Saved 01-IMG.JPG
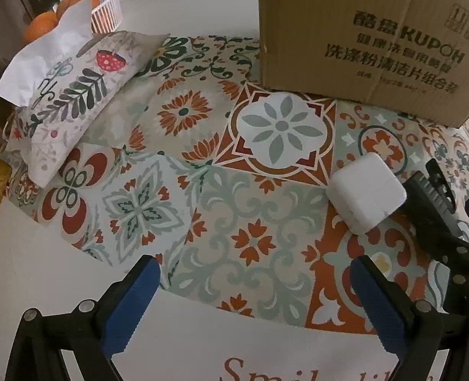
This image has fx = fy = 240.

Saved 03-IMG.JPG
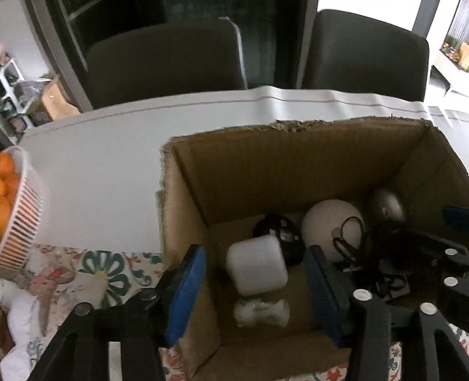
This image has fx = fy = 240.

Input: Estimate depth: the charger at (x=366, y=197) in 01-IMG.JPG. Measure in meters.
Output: 0.130
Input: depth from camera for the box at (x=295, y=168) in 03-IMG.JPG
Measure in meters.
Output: 0.194
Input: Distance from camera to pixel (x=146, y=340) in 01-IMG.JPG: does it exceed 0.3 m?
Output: No
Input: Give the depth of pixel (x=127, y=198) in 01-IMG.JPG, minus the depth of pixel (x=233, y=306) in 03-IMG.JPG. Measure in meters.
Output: -0.045
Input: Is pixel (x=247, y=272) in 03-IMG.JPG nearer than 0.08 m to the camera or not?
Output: No
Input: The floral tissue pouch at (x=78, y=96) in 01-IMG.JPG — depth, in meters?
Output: 0.187
